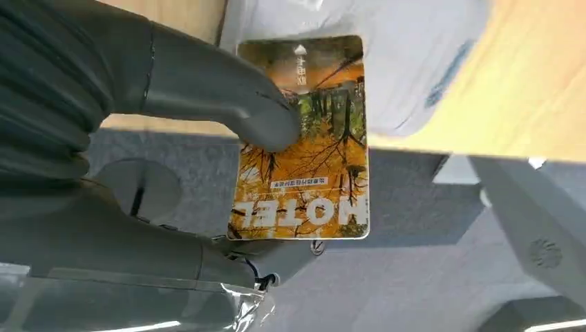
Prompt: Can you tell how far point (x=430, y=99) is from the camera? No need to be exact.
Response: About 173 millimetres

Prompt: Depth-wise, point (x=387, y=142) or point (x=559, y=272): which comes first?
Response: Point (x=387, y=142)

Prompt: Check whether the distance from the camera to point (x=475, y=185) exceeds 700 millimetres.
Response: Yep

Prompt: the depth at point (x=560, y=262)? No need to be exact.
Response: About 886 millimetres

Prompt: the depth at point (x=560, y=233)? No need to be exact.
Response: About 894 millimetres

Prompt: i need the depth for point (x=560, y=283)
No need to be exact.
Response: About 881 millimetres

